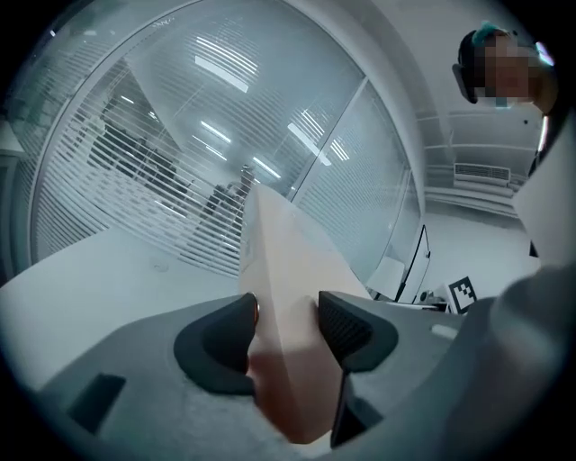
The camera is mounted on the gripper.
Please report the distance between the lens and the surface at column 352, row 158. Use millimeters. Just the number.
689
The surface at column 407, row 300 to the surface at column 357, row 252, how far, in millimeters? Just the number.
1064
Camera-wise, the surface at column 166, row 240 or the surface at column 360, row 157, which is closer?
surface at column 166, row 240
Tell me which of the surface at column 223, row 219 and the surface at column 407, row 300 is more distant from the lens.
surface at column 407, row 300
